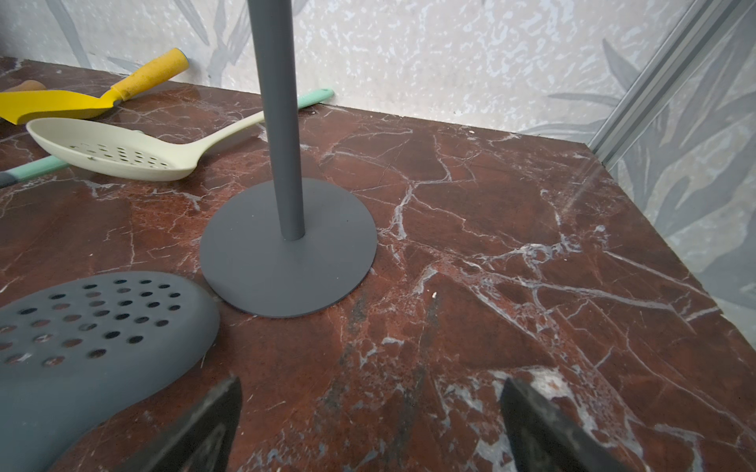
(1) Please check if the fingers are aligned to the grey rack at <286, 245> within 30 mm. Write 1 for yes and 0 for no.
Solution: 0
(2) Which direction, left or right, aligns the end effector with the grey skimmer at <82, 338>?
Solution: Left
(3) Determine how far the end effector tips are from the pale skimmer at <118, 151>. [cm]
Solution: About 29.6 cm
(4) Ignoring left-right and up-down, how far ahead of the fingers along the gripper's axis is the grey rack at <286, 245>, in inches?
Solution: About 4.9 in
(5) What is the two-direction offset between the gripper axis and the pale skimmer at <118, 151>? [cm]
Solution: 22.9 cm left; 4.6 cm up
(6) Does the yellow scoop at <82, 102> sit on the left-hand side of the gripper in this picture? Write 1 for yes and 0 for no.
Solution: 1
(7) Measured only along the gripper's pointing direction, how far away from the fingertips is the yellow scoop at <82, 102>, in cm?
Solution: About 27.7 cm
